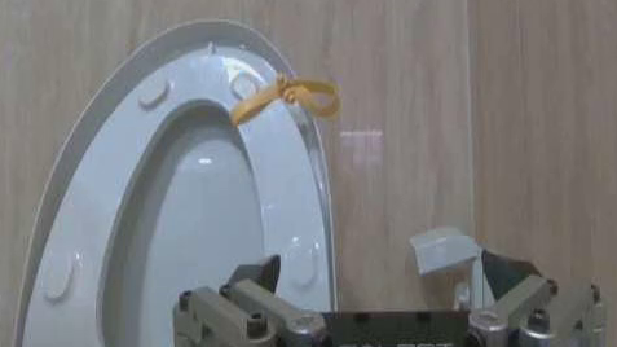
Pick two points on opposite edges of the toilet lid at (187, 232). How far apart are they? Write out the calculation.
Physical span ≈ 38.7 cm
Opposite edges: (34, 232), (330, 232)
Span in the image = 330 − 34 = 296 px
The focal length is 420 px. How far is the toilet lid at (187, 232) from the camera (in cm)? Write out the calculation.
Depth = focal length × physical span / span in the image = 420 × 38.7 / 296 = 54.9 cm
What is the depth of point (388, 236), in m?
0.911
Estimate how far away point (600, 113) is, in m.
0.487
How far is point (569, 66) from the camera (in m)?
0.549
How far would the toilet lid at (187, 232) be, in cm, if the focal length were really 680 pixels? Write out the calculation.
Depth = focal length × physical span / span in the image = 680 × 38.7 / 296 = 88.9 cm
